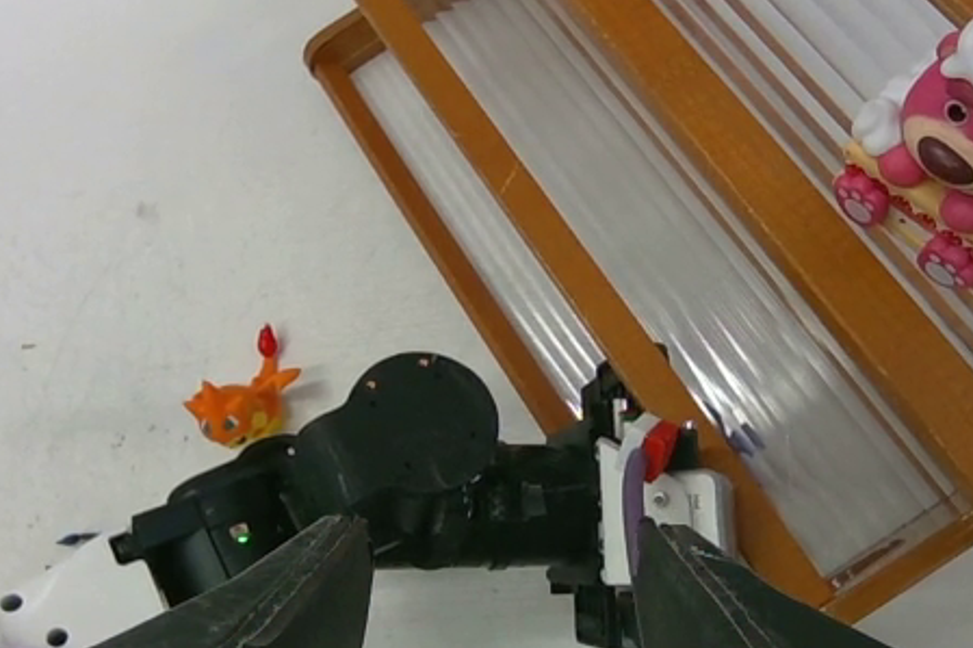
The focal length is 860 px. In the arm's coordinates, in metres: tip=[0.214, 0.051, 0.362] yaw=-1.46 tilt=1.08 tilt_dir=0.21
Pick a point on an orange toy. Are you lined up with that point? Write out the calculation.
Orange toy: at (235, 412)
Where the gripper would land, going straight down: (591, 517)
Gap right in the image ≈ -0.216 m
Gap up in the image ≈ 0.063 m
Image right, in the arm's axes = (cos(yaw), sin(yaw)) = (cos(-1.46), sin(-1.46)) = (0.111, -0.994)
Image up, in the arm's axes = (-sin(yaw), cos(yaw)) = (0.994, 0.111)
Move = gap right × image right + gap up × image up = -0.216 × (0.111, -0.994) + 0.063 × (0.994, 0.111) = (0.039, 0.222) m
New position = tip + move = (0.214, 0.051) + (0.039, 0.222) = (0.253, 0.273) m
Distance to move = √(0.039² + 0.222²) = 0.225 m
Lined up (within 0.02 m)? 0.225 ≥ 0.02, so no
